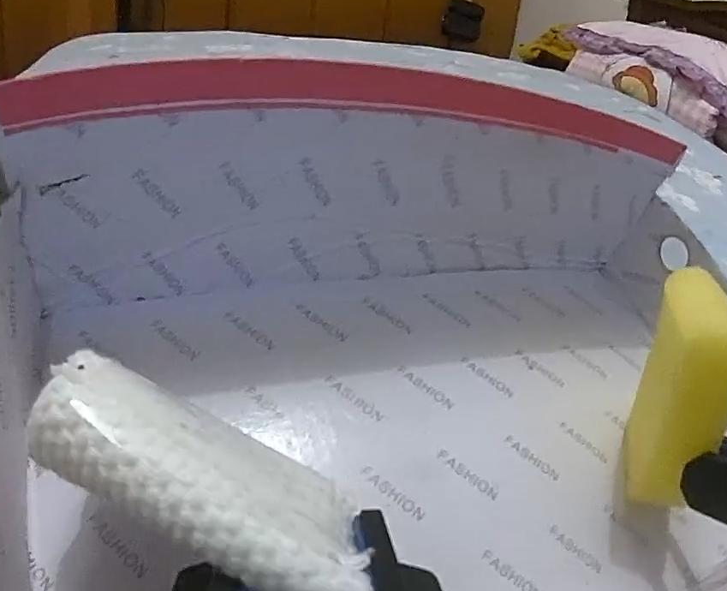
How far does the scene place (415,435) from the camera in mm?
163

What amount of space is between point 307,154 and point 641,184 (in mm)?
157

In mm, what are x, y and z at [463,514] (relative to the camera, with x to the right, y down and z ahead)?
(31, 63, 144)

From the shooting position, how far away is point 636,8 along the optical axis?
1.855 meters

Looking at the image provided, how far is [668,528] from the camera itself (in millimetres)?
154

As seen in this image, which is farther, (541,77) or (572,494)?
(541,77)

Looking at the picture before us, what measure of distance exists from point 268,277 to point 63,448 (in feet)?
0.413

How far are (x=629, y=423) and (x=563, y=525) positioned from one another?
0.171ft

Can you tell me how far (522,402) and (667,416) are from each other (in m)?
0.058

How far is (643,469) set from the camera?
0.493 feet

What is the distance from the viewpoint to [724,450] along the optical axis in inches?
5.33

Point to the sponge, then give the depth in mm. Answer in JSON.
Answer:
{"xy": [687, 387], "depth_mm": 131}

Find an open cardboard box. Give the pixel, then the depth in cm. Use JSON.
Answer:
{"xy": [323, 207], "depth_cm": 18.8}

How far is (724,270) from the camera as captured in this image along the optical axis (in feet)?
1.266

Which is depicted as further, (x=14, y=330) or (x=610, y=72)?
(x=610, y=72)

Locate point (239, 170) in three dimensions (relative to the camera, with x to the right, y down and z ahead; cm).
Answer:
(-3.9, -4.2, 16.6)

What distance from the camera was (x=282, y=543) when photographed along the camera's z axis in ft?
0.269

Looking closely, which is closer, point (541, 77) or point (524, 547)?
point (524, 547)

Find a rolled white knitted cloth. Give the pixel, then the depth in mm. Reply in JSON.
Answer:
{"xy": [186, 468], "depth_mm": 85}

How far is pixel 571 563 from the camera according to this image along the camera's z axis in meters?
0.138
